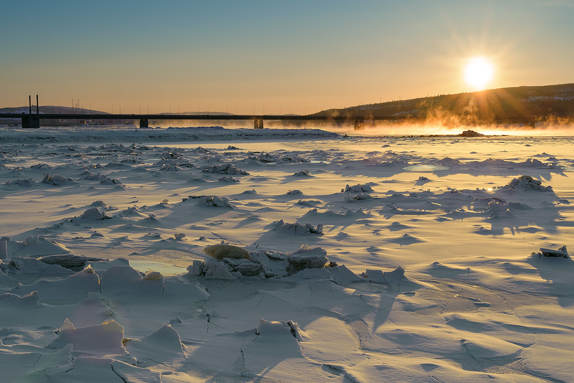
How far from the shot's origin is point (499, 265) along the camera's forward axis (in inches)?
155

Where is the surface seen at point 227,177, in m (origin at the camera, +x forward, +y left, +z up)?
(9.68, 1.21, 0.29)

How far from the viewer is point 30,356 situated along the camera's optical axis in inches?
84.4

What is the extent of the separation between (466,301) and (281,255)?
4.78ft

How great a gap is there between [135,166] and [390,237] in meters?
8.65

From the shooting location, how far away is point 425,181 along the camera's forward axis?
30.5ft

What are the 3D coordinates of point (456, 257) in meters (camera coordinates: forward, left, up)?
(4.18, -1.51, -0.58)

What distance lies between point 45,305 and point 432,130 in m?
62.1

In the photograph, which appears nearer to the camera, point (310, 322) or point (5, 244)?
point (310, 322)

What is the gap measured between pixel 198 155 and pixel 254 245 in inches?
504

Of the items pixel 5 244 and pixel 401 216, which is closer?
pixel 5 244

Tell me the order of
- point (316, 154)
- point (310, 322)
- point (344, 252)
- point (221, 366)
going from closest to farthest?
point (221, 366), point (310, 322), point (344, 252), point (316, 154)

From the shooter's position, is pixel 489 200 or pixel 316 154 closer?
pixel 489 200

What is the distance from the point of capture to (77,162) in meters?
13.4

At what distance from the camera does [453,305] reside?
3105 mm

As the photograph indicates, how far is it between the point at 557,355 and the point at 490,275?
4.38ft

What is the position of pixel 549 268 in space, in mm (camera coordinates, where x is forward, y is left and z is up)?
(3786, -2120, -625)

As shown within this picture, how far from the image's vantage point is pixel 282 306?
3.10 meters

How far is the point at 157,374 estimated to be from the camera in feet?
6.83

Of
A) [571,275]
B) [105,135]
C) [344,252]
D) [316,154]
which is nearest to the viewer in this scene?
[571,275]

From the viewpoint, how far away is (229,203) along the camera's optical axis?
669 cm

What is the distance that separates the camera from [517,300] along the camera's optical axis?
10.4 feet

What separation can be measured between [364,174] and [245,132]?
3698 cm
